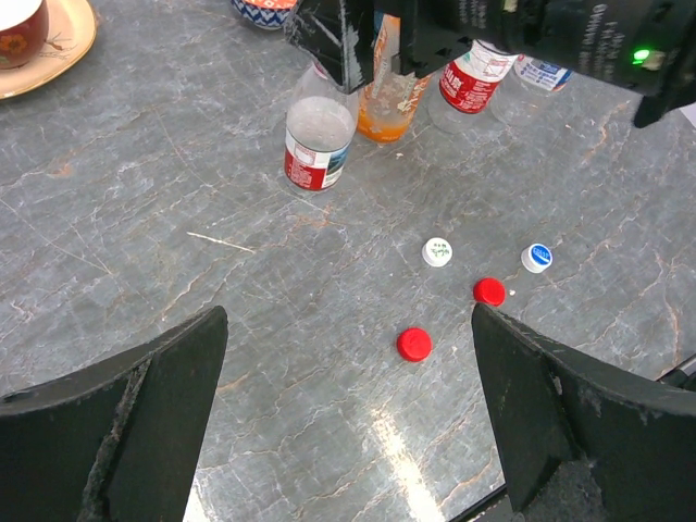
Query: Which way, left or right, should the blue-and-white cap seen at (536, 258) be pushed, as seen from the camera, to bring it to the middle of the picture?
Result: left
Query: Which side of the image centre has room free of the blue-and-white cap seen at (536, 258), left or right?
Result: left
